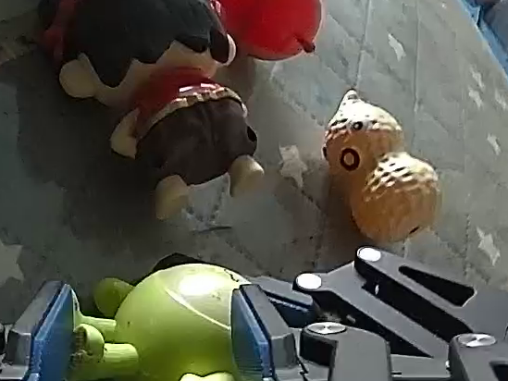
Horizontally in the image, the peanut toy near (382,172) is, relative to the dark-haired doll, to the right.
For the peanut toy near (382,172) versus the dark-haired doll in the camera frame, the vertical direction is down.
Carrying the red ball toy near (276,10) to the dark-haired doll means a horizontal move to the left in the frame.
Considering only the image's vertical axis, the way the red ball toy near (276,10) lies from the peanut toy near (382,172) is up.
